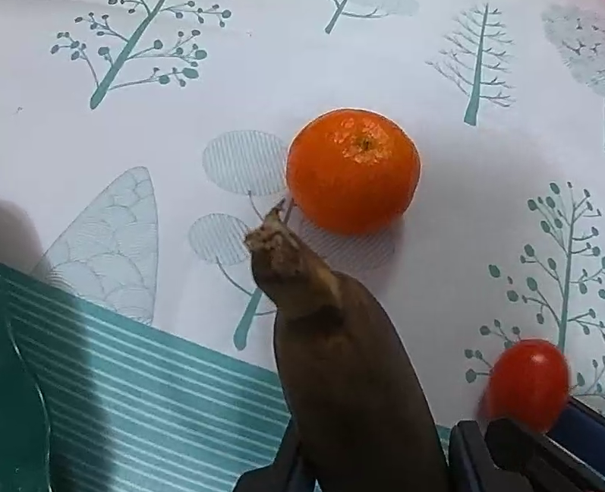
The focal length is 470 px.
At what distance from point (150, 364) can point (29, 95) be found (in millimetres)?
139

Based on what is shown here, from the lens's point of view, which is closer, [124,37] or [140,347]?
[140,347]

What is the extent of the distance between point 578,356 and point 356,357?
14.0 cm

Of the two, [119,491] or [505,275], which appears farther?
[505,275]

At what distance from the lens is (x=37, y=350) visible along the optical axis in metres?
0.151

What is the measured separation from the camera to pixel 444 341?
0.549 ft

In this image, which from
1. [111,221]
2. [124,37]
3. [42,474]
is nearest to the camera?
[42,474]

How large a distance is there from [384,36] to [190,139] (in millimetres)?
106

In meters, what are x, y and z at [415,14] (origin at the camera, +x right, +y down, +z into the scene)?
(0.054, -0.124, 0.220)

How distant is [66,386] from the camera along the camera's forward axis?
0.488 ft

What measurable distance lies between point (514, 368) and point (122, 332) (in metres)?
0.139

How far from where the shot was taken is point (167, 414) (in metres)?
0.149

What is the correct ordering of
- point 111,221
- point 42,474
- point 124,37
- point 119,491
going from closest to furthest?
point 42,474 → point 119,491 → point 111,221 → point 124,37

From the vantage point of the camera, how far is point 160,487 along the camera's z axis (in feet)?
0.463

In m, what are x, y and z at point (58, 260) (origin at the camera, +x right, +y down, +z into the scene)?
(-0.094, 0.002, 0.162)

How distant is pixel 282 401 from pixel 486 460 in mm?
83

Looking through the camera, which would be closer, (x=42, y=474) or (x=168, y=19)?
(x=42, y=474)

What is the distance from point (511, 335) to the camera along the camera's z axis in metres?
0.171

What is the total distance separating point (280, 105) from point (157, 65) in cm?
6.0

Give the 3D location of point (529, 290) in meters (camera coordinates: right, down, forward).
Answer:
(0.094, 0.017, 0.178)

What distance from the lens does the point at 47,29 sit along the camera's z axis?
19.7 cm

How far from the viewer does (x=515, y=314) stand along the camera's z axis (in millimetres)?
174

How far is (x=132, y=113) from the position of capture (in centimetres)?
18.4
